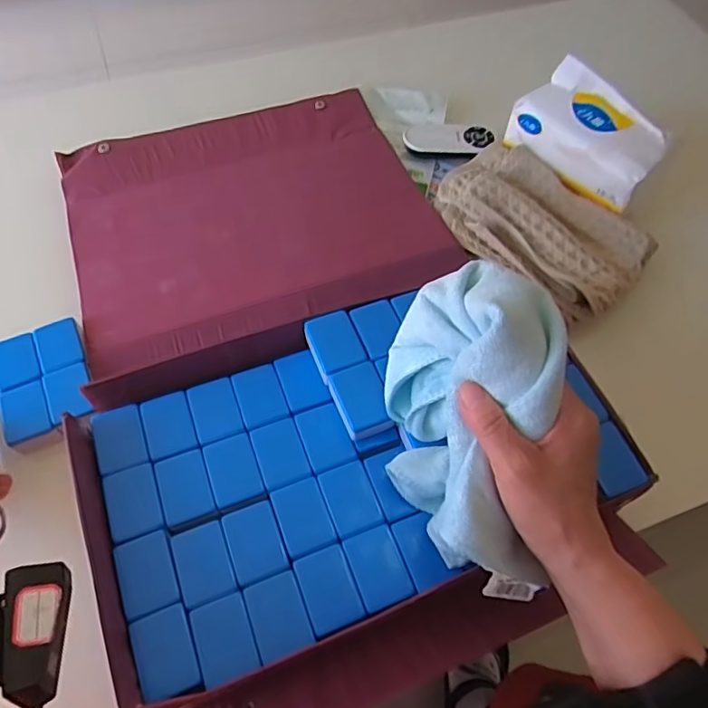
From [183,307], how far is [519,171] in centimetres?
39.4

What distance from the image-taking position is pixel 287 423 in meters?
0.41

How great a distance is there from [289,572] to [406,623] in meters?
0.09

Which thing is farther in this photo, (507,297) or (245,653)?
(245,653)

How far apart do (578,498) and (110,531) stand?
0.30 meters

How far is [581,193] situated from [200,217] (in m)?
0.43

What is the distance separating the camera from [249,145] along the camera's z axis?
63.7 centimetres

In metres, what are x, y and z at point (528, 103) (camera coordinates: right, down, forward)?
(0.193, -0.277, 0.591)

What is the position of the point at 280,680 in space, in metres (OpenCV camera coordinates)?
(-0.051, 0.226, 0.370)

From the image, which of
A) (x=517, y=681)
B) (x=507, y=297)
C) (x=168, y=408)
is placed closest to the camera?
(x=507, y=297)

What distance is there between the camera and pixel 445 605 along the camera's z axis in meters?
0.38

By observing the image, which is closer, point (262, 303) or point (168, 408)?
point (168, 408)

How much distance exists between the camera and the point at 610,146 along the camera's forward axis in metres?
0.56

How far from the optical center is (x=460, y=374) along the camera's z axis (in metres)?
0.31

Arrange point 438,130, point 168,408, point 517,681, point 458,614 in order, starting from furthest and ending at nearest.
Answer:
point 438,130
point 517,681
point 168,408
point 458,614

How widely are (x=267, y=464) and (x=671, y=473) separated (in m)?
0.65

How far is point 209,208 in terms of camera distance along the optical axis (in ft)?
1.88

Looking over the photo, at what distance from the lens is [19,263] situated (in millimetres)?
736

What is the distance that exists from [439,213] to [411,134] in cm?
12.5

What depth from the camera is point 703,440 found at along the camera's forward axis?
2.204 ft

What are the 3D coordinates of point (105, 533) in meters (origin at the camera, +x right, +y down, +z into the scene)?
(-0.170, 0.123, 0.365)

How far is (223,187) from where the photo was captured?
59.5 centimetres

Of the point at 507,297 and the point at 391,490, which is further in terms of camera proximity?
the point at 391,490
